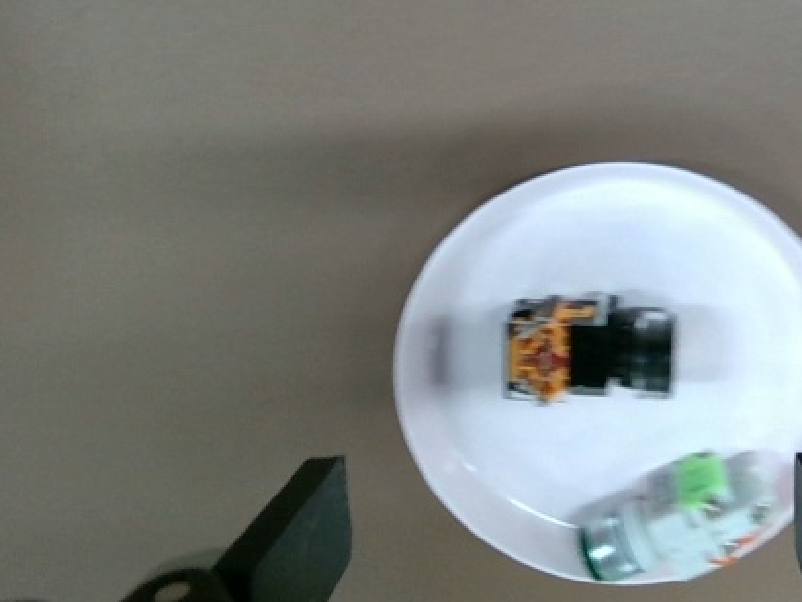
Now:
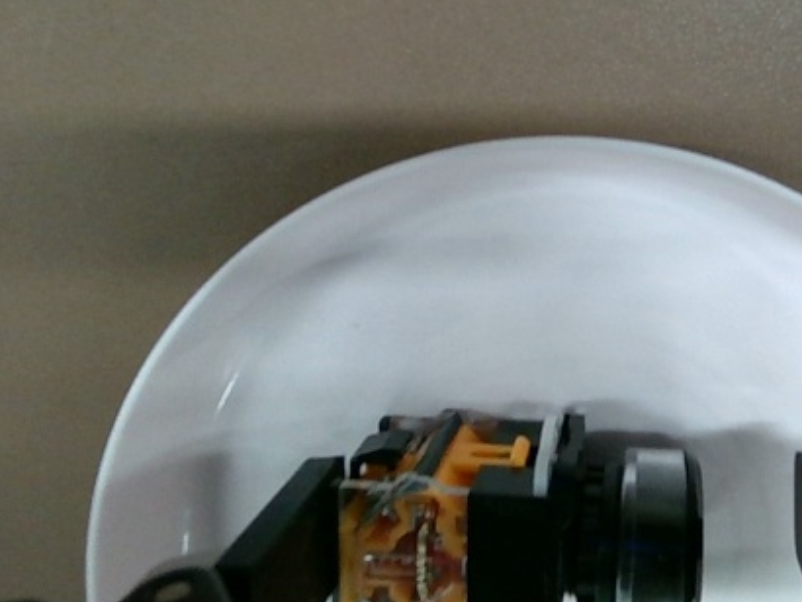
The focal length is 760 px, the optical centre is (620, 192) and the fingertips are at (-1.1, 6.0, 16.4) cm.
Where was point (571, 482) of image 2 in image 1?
[614, 321]
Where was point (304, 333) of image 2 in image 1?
[483, 259]
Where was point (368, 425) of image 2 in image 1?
[515, 302]
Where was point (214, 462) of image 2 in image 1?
[444, 319]
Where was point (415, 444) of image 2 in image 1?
[540, 308]
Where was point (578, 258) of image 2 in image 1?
[615, 219]
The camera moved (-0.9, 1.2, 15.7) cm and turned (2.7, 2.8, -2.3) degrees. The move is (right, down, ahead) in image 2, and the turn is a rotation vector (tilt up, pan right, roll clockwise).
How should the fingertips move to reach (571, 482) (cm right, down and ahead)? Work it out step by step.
In image 1: (614, 321)
Lens distortion: small
Without the rotation = (614, 321) rotated by (-2.7, -2.8, 2.3) degrees = (571, 357)
Disparity in y = 357 - 482 = -125 px
Pixels from centre = 357 - 192 = 165 px
Depth = (focal length × move down - pixels from centre × move ahead) / disparity = (760 × 1.2 - 165 × 15.7) / (-125) = (912 - 2590.5) / (-125) = -1678.5 / (-125) = 13.4 cm
Right of the camera = (x - centre x) × depth / focal length = (571 - 620) × 13.4 / 760 = -0.9 cm
Down from the camera = (y - centre y) × depth / focal length = (482 - 192) × 13.4 / 760 = 5.1 cm
From the fingertips = (right, down, depth) - fingertips = (-0.9, 5.1, 13.4) - (-1.1, 6.0, 16.4) = (0.2, -0.9, -3.0) cm
Would the fingertips close on that exact spot? maybe
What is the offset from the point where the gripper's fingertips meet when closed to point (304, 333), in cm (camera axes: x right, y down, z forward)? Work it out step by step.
In image 1: (483, 259)
Lens distortion: small
Without the rotation = (483, 259) rotated by (-2.7, -2.8, 2.3) degrees = (440, 290)
Disparity in x = 440 - 304 = 136 px
Pixels from centre = 440 - 620 = -180 px
Depth = (focal length × move right - pixels from centre × move ahead) / disparity = (760 × (-0.9) - (-180) × 15.7) / 136 = (-684 - (-2826)) / 136 = 2142 / 136 = 15.8 cm
Right of the camera = (x - centre x) × depth / focal length = (304 - 620) × 15.8 / 760 = -6.6 cm
Down from the camera = (y - centre y) × depth / focal length = (333 - 192) × 15.8 / 760 = 2.9 cm
From the fingertips = (right, down, depth) - fingertips = (-6.6, 2.9, 15.8) - (-1.1, 6.0, 16.4) = (-5.5, -3.1, -0.6) cm
Would the fingertips close on that exact spot? no
